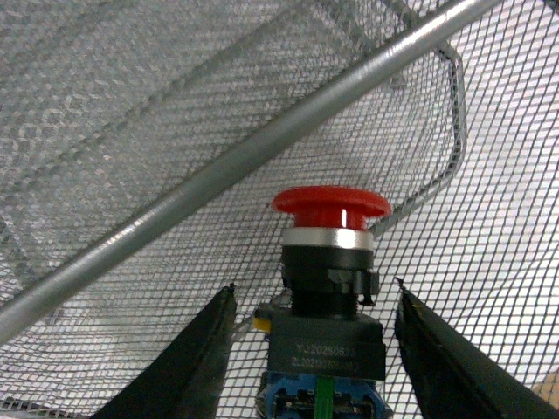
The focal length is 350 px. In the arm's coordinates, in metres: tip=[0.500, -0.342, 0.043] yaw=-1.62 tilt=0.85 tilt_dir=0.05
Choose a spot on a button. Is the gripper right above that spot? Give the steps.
Button: pixel (331, 205)
Going straight down, the gripper lands at: (309, 288)
Error right in the picture ≈ 0.005 m
Error up in the picture ≈ 0.019 m
Picture right, in the arm's axes = (cos(yaw), sin(yaw)) = (cos(-1.62), sin(-1.62)) = (-0.049, -0.999)
Picture up, in the arm's axes = (-sin(yaw), cos(yaw)) = (0.999, -0.049)
Move = error right × picture right + error up × picture up = 0.005 × (-0.049, -0.999) + 0.019 × (0.999, -0.049) = (0.019, -0.006) m
Target = tip + move = (0.500, -0.342) + (0.019, -0.006) = (0.519, -0.348) m
Length of the move = √(0.019² + (-0.006)²) = 0.01992 m
Lined up (within 0.02 m)? 0.01992 < 0.02, so yes
